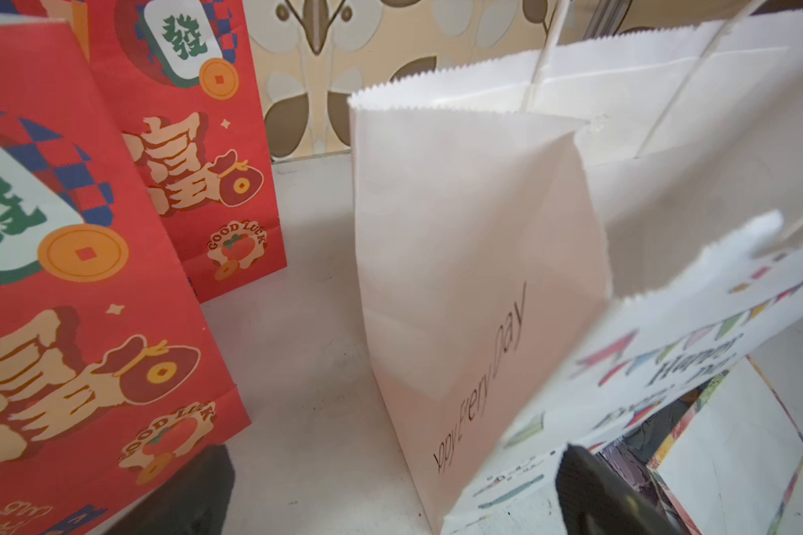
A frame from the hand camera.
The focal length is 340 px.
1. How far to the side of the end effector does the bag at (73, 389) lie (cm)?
15.4 centimetres to the left
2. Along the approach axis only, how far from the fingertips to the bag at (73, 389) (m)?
0.059 metres
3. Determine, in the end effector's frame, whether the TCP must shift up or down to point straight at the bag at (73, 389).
down
